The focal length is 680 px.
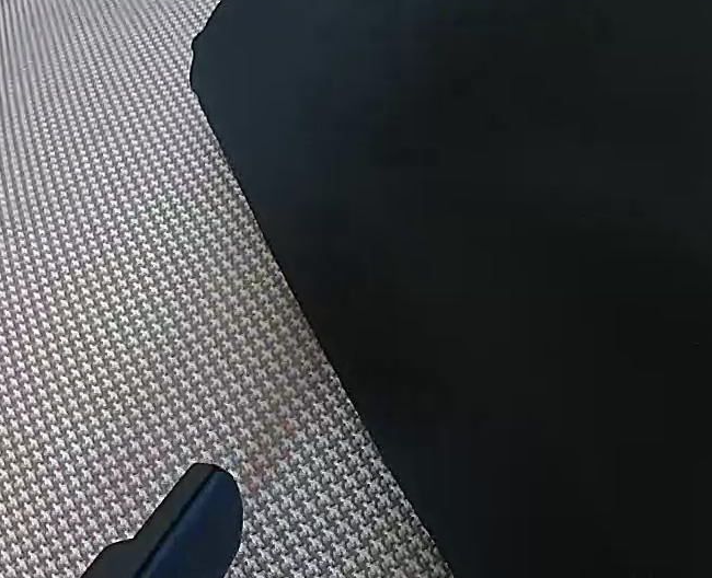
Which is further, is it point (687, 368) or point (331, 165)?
point (331, 165)

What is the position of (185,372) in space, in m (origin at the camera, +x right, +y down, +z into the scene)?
(-0.040, 0.019, 0.152)

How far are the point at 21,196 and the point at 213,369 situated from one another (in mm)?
92

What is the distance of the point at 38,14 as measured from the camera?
25.5cm

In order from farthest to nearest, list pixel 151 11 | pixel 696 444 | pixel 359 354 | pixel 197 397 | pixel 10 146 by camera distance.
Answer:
1. pixel 151 11
2. pixel 10 146
3. pixel 197 397
4. pixel 359 354
5. pixel 696 444

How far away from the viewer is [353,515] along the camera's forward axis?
0.13 metres

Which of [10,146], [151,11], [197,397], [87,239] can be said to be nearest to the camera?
[197,397]

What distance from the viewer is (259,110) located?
6.35 inches

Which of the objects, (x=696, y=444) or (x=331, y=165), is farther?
(x=331, y=165)

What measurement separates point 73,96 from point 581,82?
168 millimetres

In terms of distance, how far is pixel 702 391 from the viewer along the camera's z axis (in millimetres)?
109

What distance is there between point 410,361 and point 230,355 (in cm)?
5.2

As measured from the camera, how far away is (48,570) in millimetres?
125

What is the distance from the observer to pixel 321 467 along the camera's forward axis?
138 millimetres

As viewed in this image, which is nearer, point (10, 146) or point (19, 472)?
point (19, 472)

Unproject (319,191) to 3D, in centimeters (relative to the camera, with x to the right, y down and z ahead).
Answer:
(-0.8, -2.0, 14.1)

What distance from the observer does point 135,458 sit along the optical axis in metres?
0.14

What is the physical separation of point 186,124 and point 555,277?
13.1 centimetres

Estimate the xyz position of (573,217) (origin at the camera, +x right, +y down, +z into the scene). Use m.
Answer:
(0.043, -0.014, 0.128)

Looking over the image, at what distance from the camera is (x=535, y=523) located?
0.337 feet

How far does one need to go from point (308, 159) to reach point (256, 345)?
0.04m

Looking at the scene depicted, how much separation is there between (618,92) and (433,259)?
0.06m

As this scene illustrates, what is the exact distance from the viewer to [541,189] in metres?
0.13
